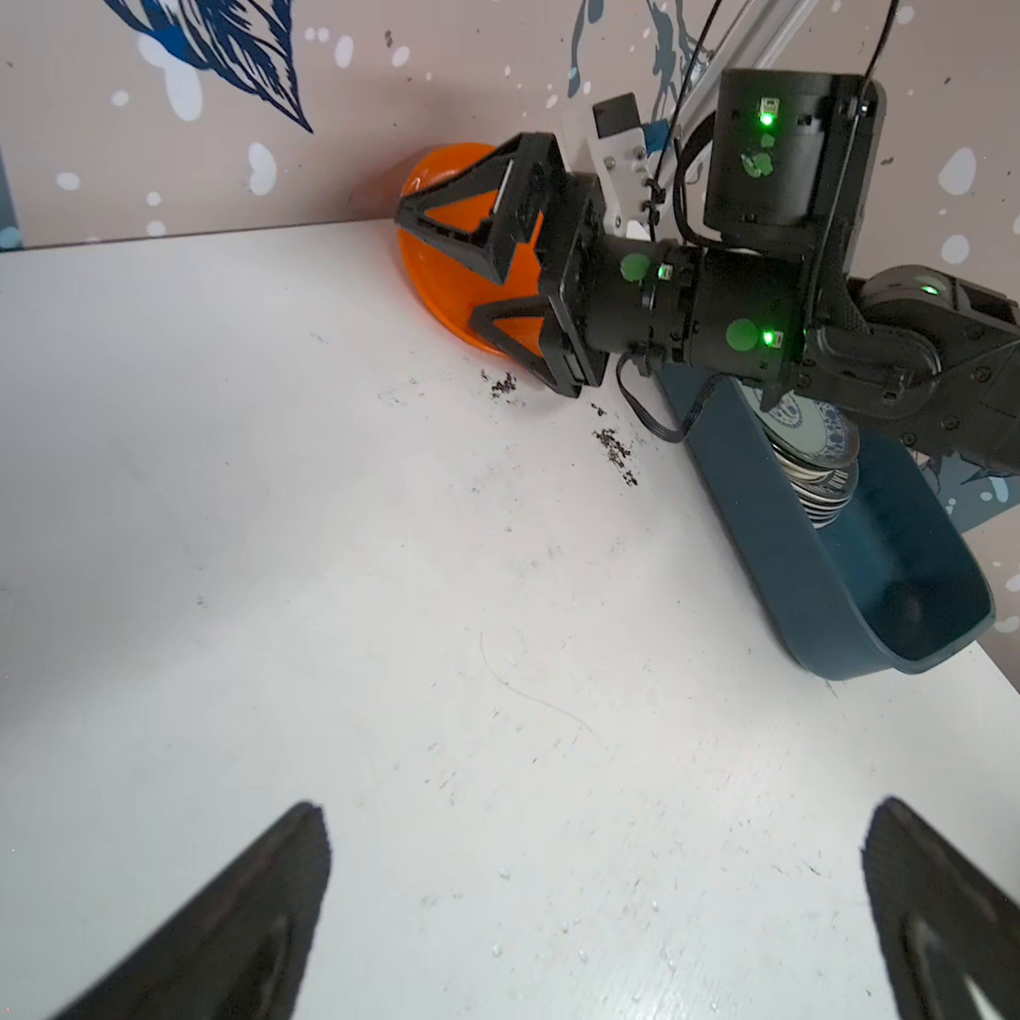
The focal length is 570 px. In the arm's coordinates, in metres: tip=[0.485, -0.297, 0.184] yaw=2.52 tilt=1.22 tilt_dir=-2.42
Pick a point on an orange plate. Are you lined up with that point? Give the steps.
Orange plate: at (454, 291)
Where the gripper would land if it went straight down: (339, 927)
Gap right in the image: about -0.018 m (measured parallel to the ground, though from here the point appears right of the landing spot)
Gap up in the image: about 0.324 m
Image right, in the arm's axes = (cos(yaw), sin(yaw)) = (cos(2.52), sin(2.52)) = (-0.813, 0.582)
Image up, in the arm's axes = (-sin(yaw), cos(yaw)) = (-0.582, -0.813)
Move = gap right * image right + gap up * image up = -0.018 * (-0.813, 0.582) + 0.324 * (-0.582, -0.813) = (-0.174, -0.274) m
Goal = tip + move = (0.485, -0.297) + (-0.174, -0.274) = (0.311, -0.571) m
Distance to move = sqrt((-0.174)^2 + (-0.274)^2) = 0.325 m
Lined up (within 0.02 m)? 0.325 >= 0.02, so no
